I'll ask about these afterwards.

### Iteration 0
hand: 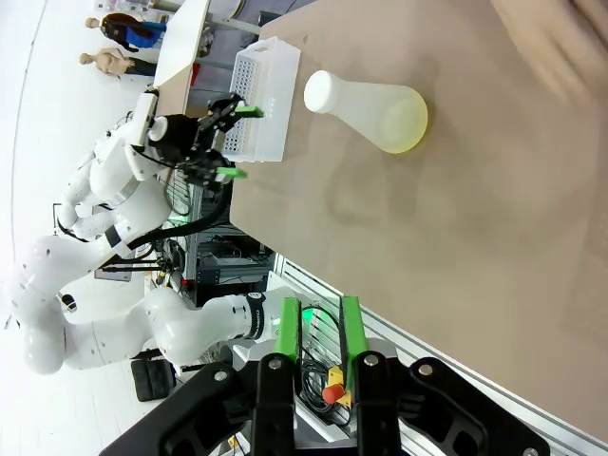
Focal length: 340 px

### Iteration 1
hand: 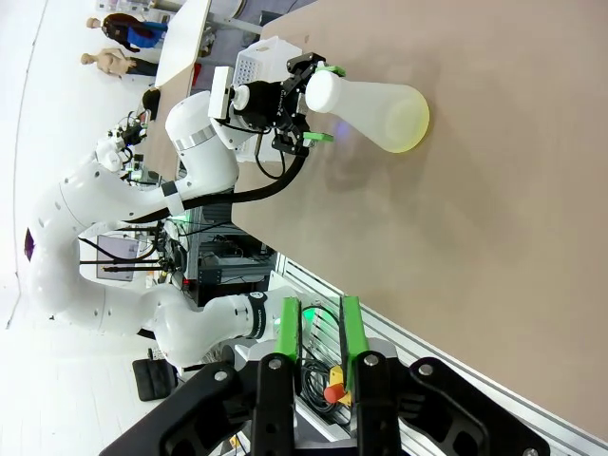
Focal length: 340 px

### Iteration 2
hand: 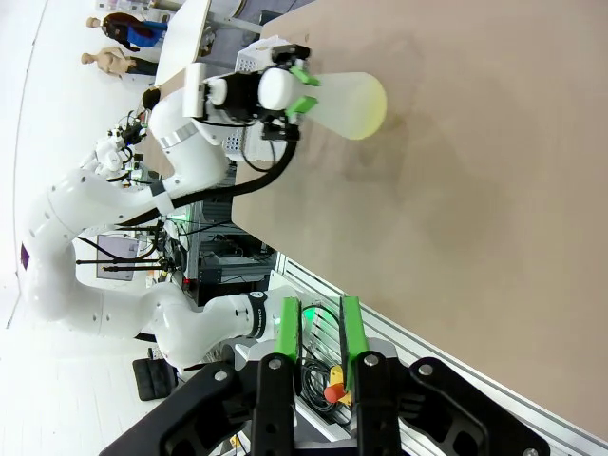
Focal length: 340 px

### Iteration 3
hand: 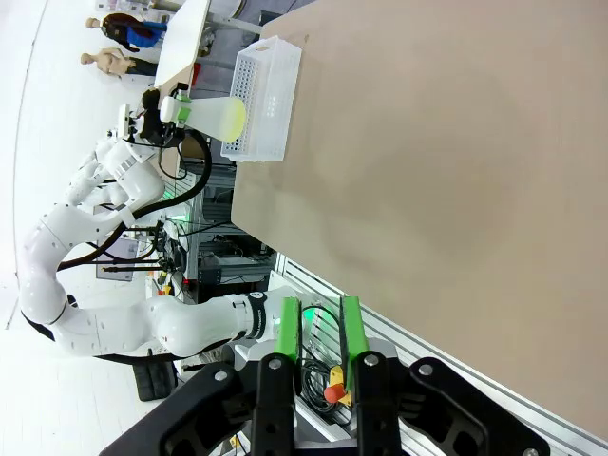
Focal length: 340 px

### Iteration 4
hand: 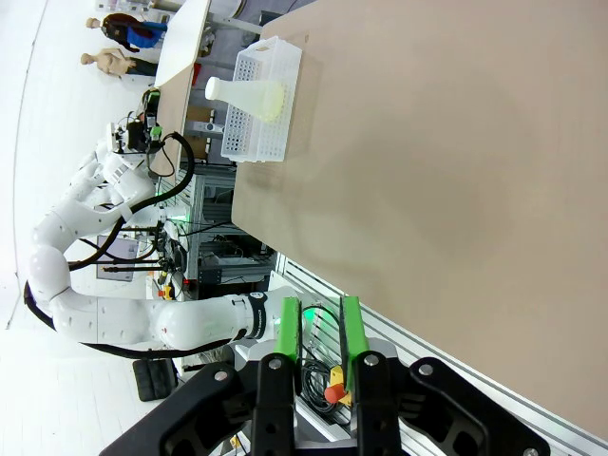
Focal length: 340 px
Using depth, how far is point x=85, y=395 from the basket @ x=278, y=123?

That's roughly 124.6 inches.

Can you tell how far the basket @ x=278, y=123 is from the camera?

The basket @ x=278, y=123 sits about 28.5 inches away.

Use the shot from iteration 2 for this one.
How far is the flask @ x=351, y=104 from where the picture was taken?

I'd estimate 18.0 inches.

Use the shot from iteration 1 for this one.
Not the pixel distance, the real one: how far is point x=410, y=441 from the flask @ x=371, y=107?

Estimated: 25.0 inches.

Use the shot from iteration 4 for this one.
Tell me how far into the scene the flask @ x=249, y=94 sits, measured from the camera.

Roughly 28.2 inches.

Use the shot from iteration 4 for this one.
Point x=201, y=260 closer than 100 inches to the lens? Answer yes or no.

Yes.

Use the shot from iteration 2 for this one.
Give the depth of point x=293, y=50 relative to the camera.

15.5 inches from the camera.

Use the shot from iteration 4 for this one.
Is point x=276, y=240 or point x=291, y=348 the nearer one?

Point x=291, y=348 is nearer the lens.

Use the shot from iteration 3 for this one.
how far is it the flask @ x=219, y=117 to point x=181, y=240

Best guess: 49.1 inches.

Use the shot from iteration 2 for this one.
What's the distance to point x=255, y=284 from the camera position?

The depth is 94.0 inches.

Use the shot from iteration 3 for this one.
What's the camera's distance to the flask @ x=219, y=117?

I'd say 27.3 inches.

